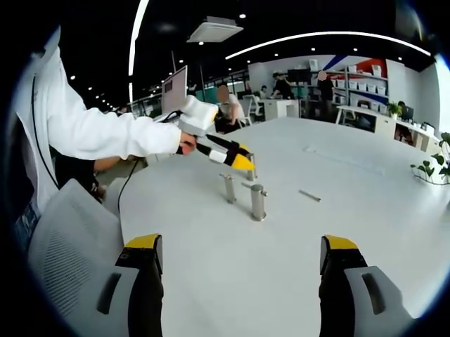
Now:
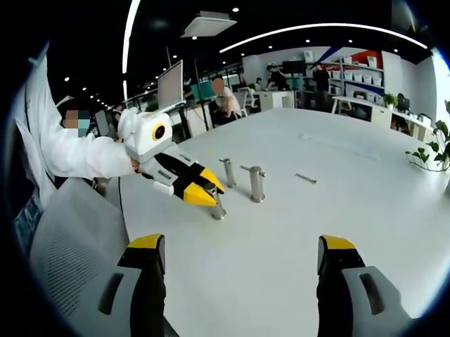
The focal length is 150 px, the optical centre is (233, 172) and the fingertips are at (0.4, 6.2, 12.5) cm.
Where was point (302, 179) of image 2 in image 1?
[306, 196]
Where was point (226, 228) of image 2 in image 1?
[226, 243]
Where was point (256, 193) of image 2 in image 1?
[257, 211]
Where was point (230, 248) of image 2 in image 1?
[228, 265]
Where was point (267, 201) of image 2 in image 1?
[268, 219]
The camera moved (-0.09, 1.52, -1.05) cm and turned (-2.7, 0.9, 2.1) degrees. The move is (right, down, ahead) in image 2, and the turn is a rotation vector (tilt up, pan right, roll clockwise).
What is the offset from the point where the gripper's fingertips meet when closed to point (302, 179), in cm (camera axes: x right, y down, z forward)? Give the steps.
In image 1: (306, 196)
Lens distortion: small
Corrected for the turn = (306, 196) rotated by (2.7, -0.9, -2.1) degrees = (303, 186)
Parallax in y = 186 - 179 = 7 px, too small to triangulate
Depth ~ 29.5 cm
Right of the camera ~ 14.7 cm
Down from the camera ~ 1.6 cm
Offset = (right, down, depth) - fingertips = (14.7, 1.6, 29.5) - (0.4, 6.2, 12.5) = (14.3, -4.6, 17.0) cm
Between the fingers? no
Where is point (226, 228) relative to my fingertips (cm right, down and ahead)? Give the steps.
In image 1: (226, 243)
Lens distortion: too large to triangulate
Depth ~ 22.5 cm
Right of the camera ~ -1.1 cm
Down from the camera ~ 8.9 cm
Offset = (right, down, depth) - fingertips = (-1.1, 8.9, 22.5) - (0.4, 6.2, 12.5) = (-1.5, 2.7, 10.0) cm
Between the fingers? no
